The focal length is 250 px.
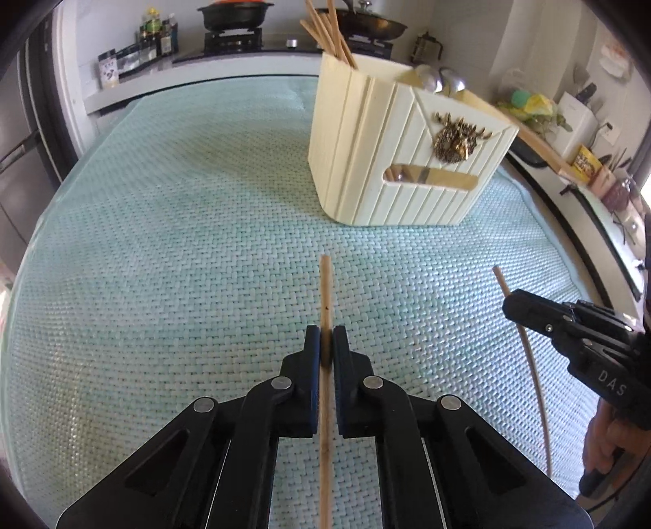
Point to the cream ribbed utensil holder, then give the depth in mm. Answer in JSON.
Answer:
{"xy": [390, 162], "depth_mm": 159}

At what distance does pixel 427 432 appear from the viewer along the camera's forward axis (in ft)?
0.21

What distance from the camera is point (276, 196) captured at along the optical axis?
22.2 centimetres

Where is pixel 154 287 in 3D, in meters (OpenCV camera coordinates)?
(-0.124, 0.013, 0.155)

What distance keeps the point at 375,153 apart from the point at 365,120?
0.99 inches

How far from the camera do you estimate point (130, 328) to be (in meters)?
0.13

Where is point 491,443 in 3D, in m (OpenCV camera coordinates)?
(0.045, 0.047, 0.044)

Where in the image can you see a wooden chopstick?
(325, 285)

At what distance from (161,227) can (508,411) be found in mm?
328

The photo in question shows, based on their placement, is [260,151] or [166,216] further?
[260,151]

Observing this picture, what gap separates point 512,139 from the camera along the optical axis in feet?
0.47

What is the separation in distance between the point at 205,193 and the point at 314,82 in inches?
16.98

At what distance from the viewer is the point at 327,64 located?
15.6 cm

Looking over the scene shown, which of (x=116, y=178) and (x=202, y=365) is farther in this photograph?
(x=116, y=178)

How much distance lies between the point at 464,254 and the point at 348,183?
134 mm

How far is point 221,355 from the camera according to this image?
139mm

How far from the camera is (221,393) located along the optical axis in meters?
0.13

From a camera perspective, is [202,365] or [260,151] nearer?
[202,365]

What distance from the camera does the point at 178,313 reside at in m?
0.15
